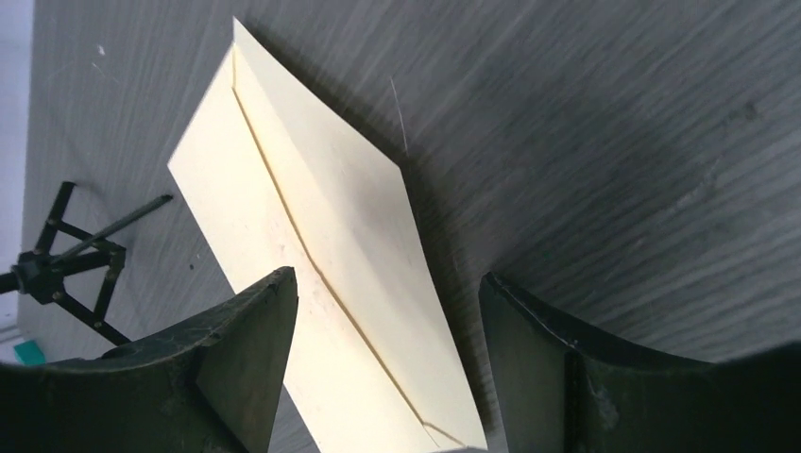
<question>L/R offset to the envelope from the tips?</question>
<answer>1.9in left</answer>
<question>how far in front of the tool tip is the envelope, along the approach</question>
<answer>2.5in</answer>
